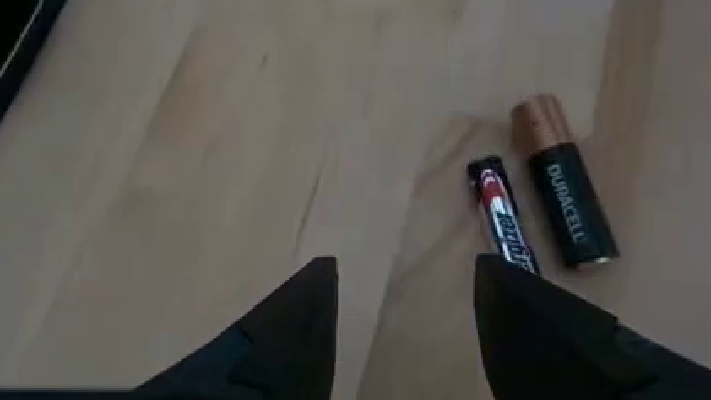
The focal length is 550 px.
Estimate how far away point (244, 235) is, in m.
0.164
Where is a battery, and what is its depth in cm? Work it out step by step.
Location: (573, 213)
Endpoints: (528, 100), (594, 263)
Apparent size = √((594 - 528)² + (263 - 100)²) = 176 px
Real size ≈ 4.8 cm
Depth = focal length · real size / apparent size = 550 · 4.8 / 176 = 15.0 cm
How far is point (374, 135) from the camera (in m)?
0.170
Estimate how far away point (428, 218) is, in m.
0.158
